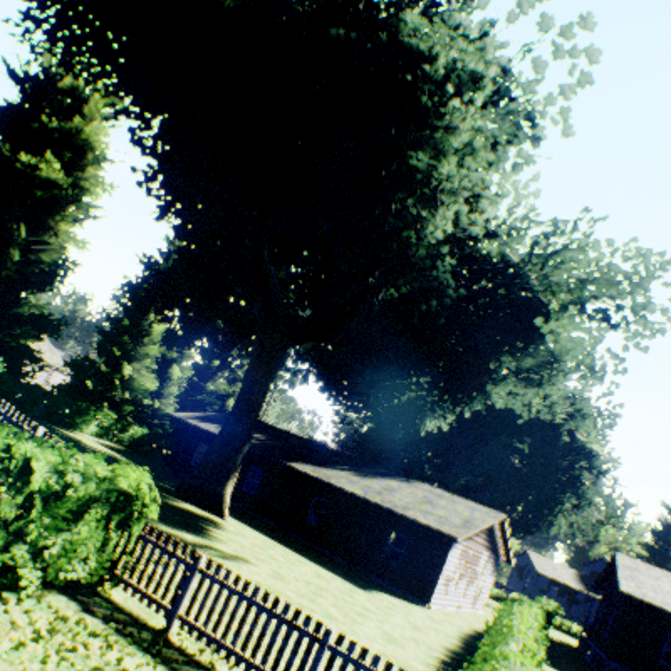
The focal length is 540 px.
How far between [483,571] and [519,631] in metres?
17.0

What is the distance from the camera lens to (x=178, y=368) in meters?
43.4

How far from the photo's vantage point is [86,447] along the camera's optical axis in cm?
2835

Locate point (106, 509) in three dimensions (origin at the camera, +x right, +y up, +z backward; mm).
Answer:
(-3729, -2844, -8255)

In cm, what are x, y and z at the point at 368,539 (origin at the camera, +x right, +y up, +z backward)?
(166, -1062, -2671)

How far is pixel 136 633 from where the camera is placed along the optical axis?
7721 millimetres

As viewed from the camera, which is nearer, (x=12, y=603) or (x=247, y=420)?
(x=12, y=603)

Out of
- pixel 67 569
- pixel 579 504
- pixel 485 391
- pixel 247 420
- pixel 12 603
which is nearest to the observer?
pixel 12 603

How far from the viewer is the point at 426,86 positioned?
18.2m

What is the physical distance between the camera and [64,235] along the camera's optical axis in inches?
1498

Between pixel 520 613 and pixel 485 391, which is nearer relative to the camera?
pixel 520 613

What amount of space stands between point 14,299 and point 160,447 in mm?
15078

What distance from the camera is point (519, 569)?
74899 mm

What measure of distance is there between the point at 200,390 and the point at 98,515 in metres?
42.2

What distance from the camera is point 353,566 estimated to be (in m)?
26.3

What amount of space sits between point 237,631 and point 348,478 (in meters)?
21.6

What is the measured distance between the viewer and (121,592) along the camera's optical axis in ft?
29.9

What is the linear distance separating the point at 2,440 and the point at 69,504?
1447 millimetres

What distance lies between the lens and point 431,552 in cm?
2500

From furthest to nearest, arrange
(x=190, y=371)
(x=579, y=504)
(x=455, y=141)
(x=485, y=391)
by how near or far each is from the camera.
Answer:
1. (x=190, y=371)
2. (x=579, y=504)
3. (x=485, y=391)
4. (x=455, y=141)

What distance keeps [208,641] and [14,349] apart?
3666 centimetres

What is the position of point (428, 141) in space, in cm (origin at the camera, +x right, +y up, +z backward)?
(300, 621, -1877)

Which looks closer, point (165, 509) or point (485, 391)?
point (165, 509)
